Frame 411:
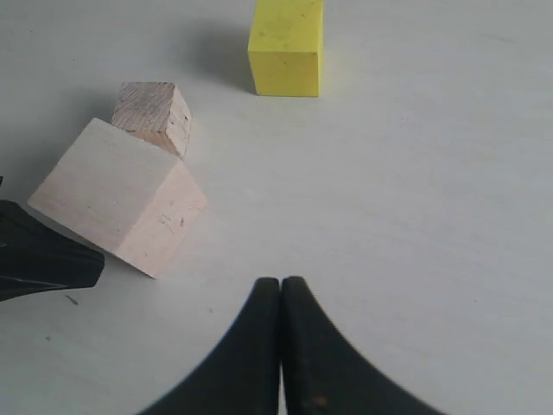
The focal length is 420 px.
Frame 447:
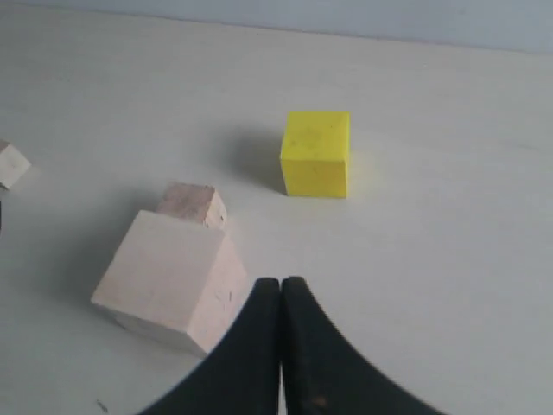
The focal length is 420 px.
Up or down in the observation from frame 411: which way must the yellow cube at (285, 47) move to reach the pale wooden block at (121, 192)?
Down
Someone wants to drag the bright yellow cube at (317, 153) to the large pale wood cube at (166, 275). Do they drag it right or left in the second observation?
Left
